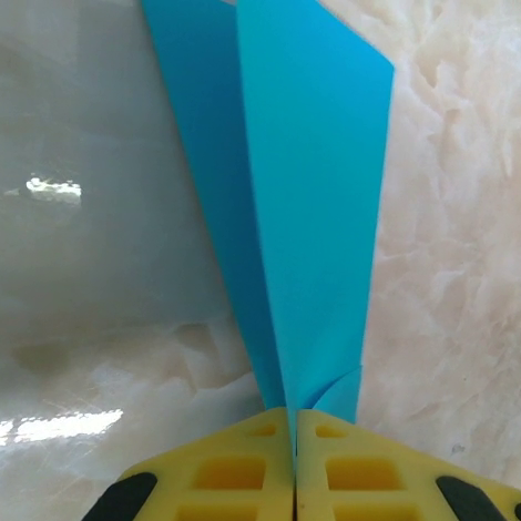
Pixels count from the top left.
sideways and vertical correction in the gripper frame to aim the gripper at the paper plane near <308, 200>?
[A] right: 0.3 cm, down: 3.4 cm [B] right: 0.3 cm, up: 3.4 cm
B
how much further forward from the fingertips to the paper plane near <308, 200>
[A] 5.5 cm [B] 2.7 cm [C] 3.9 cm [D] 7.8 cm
A
